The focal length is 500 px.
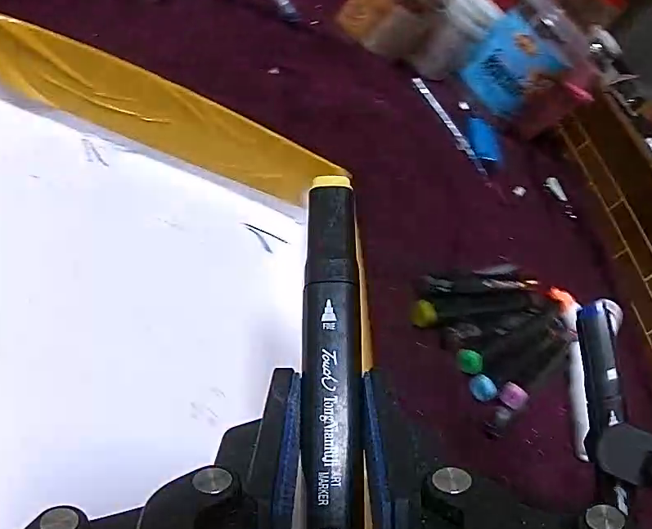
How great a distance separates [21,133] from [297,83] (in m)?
0.218

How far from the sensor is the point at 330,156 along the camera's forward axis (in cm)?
33.1

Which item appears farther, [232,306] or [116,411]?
[232,306]

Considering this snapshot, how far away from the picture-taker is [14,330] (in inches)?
5.96

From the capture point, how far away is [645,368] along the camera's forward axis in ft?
1.607

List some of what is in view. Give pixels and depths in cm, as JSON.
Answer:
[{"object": "markers", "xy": [490, 347], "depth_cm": 30.6}, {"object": "yellow-tipped marker", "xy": [330, 372], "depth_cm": 11.1}]

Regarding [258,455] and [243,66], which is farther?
[243,66]

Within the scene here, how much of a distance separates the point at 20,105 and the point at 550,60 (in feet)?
1.662

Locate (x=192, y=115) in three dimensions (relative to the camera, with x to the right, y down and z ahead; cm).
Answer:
(-6.2, -6.9, 22.2)

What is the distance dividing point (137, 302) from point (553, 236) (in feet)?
1.501

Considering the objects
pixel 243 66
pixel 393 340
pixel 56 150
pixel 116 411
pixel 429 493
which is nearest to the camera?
pixel 429 493

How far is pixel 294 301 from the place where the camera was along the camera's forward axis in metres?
0.235

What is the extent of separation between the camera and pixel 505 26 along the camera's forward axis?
19.21 inches

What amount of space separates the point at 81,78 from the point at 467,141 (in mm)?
394

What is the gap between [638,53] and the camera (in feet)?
4.228

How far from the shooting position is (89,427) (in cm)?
15.2

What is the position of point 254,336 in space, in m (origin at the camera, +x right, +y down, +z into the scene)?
(-0.031, 0.031, 0.212)

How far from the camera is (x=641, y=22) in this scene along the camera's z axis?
4.205 feet
